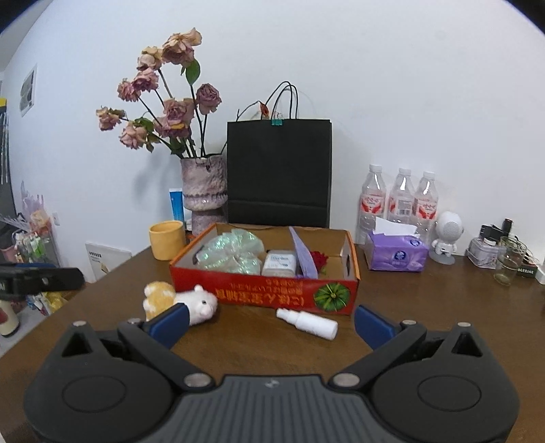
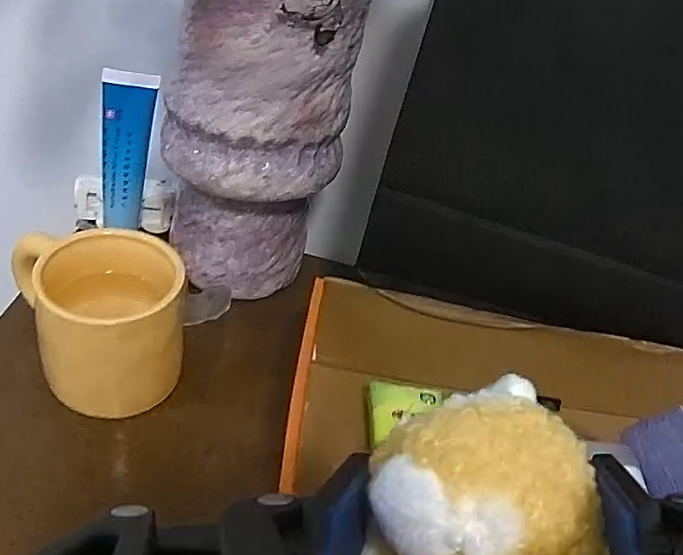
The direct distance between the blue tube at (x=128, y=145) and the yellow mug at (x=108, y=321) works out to 17.3 centimeters.
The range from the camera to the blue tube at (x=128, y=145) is 47.5 centimeters.
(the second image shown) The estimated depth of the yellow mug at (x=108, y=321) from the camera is 35.2 centimeters.
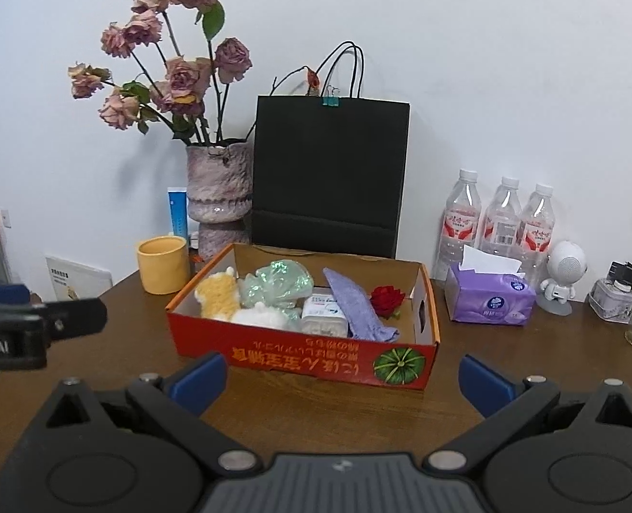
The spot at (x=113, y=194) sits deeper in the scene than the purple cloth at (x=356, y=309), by 40.8 centimeters.
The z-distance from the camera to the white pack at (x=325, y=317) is 46.3 centimeters.
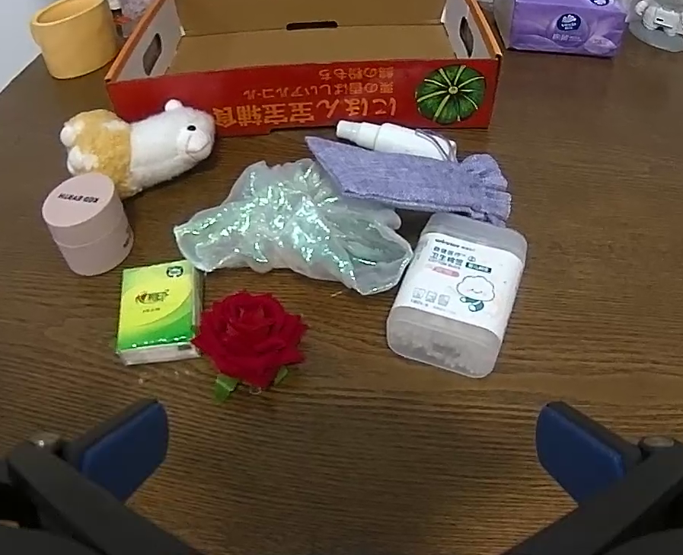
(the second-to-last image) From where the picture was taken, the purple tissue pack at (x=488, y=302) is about 50.7 centimeters away.
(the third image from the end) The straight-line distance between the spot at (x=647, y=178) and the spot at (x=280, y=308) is 28.1 centimeters.
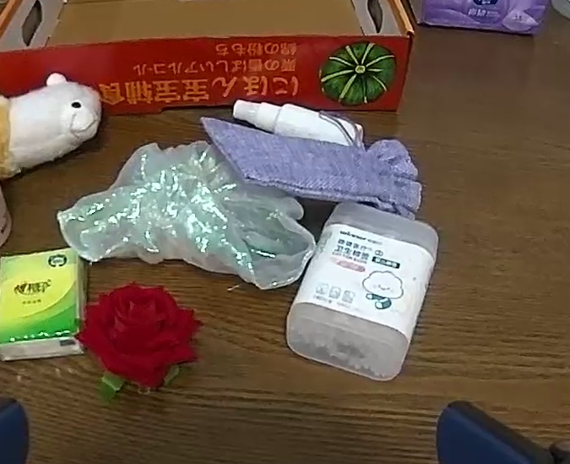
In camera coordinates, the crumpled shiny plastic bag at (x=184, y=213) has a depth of 33.7 centimeters.
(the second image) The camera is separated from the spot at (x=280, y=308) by 51.2 centimeters.
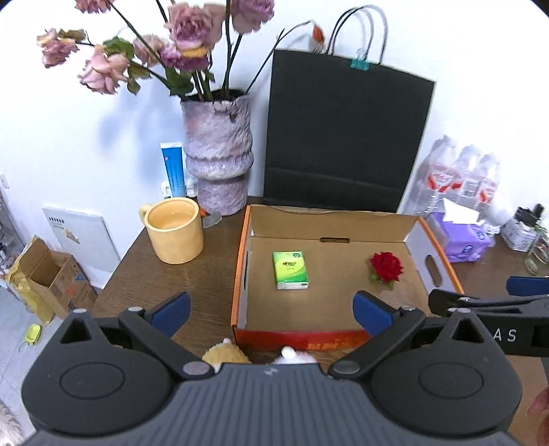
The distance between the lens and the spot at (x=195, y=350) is 30.3 centimeters.
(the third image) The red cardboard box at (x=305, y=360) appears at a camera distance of 40.1 centimeters.
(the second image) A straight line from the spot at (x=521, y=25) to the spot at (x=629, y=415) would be 30.2 centimeters long.
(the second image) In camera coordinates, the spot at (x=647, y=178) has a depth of 38.4 centimeters.
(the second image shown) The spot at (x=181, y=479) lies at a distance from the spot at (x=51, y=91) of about 39.3 centimeters.
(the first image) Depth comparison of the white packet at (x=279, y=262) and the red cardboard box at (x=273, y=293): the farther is the white packet.
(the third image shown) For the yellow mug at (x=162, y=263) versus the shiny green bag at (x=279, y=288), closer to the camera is the shiny green bag.
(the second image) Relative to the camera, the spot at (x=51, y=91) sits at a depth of 57.1 centimeters.
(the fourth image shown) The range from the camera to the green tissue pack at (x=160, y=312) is 32.9 centimeters.
